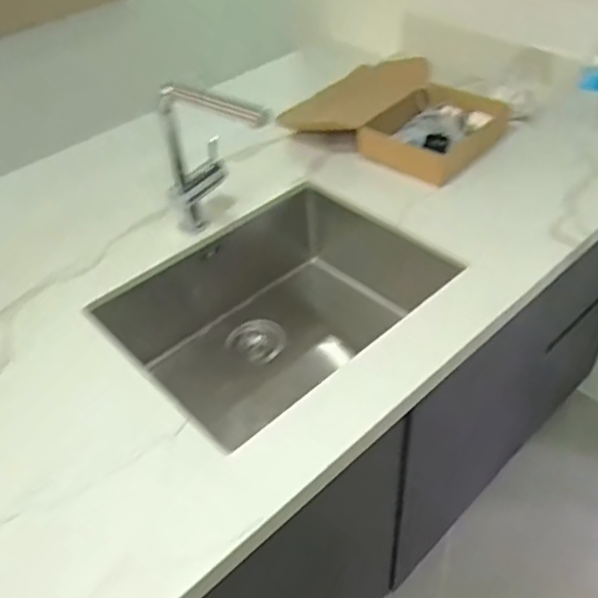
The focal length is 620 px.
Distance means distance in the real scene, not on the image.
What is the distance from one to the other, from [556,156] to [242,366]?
0.74 meters

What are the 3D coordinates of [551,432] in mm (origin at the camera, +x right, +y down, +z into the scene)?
(673, 357, 1645)

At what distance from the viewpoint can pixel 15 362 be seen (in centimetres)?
102.2

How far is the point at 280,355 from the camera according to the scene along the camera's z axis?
1.27 meters

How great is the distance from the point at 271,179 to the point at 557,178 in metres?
0.56

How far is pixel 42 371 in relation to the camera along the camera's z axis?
1.05 m

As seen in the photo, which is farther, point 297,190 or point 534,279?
point 297,190

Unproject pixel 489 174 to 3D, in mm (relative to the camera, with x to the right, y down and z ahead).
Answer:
(376, -246, 1218)

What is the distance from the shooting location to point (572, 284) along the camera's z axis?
4.151 feet

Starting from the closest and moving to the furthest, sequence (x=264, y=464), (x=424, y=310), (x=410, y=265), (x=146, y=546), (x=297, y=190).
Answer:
1. (x=146, y=546)
2. (x=264, y=464)
3. (x=424, y=310)
4. (x=297, y=190)
5. (x=410, y=265)

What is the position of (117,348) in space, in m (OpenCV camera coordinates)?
(-0.331, 0.090, 1.123)

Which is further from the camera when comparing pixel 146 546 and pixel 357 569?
pixel 357 569

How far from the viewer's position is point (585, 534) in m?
1.50

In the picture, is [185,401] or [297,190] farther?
[297,190]

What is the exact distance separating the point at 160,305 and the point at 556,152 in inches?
32.49

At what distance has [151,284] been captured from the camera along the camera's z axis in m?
1.14

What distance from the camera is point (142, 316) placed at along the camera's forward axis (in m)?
1.17

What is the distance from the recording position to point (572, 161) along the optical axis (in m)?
1.20

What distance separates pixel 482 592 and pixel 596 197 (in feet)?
3.14

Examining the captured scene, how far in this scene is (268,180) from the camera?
1.29 meters

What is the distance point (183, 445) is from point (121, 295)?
355mm

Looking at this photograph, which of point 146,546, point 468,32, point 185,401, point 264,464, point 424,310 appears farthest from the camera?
point 468,32

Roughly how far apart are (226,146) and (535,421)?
1.04 m
